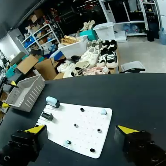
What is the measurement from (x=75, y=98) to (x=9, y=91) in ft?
4.29

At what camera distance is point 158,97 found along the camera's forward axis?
235 mm

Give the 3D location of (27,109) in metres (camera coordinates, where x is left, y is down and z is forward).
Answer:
(0.306, 0.136, 0.431)

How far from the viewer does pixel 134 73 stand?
13.91 inches

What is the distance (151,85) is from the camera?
27.7 cm

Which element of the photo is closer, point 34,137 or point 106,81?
point 34,137

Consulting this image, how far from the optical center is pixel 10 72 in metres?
1.78

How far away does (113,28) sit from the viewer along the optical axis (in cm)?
113.1

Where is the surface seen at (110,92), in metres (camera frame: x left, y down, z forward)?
(-0.102, 0.033, 0.335)

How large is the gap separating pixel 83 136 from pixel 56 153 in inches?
4.49

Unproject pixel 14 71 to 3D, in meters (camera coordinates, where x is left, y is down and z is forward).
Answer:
(1.629, -0.311, 1.787)

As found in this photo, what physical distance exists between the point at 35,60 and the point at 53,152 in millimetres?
1509

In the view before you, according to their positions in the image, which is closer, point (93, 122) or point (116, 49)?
point (93, 122)

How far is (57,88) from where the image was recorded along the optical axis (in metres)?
0.49

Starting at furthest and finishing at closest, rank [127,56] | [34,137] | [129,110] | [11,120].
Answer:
[127,56] > [11,120] > [129,110] > [34,137]

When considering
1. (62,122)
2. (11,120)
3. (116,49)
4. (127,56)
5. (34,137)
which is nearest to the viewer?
(34,137)

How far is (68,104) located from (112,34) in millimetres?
1246

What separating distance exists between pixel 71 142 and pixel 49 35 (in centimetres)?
395.7

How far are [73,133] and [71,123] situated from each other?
0.126 feet

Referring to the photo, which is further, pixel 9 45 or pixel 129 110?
pixel 9 45

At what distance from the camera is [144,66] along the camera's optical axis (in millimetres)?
1405

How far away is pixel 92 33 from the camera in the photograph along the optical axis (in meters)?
1.29

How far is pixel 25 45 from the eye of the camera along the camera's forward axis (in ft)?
13.02
